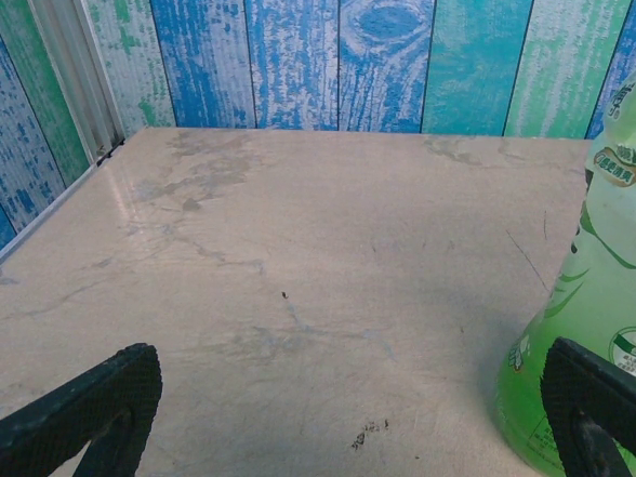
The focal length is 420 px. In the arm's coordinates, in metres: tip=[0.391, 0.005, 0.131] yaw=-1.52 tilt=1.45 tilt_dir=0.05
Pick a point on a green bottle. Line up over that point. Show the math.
Green bottle: at (617, 314)
Where the gripper would land: below the picture
Offset right in the picture ≈ 0.082 m
Offset up in the picture ≈ 0.029 m
Picture right, in the arm's axes = (cos(yaw), sin(yaw)) = (cos(-1.52), sin(-1.52)) = (0.051, -0.999)
Picture up, in the arm's axes = (-sin(yaw), cos(yaw)) = (0.999, 0.051)
Move = offset right × picture right + offset up × picture up = 0.082 × (0.051, -0.999) + 0.029 × (0.999, 0.051) = (0.033, -0.080) m
Target = tip + move = (0.391, 0.005) + (0.033, -0.080) = (0.424, -0.075) m
Distance to move = √(0.033² + (-0.080)²) = 0.087 m
Lined up already (within 0.02 m)? 0.087 ≥ 0.02, so no
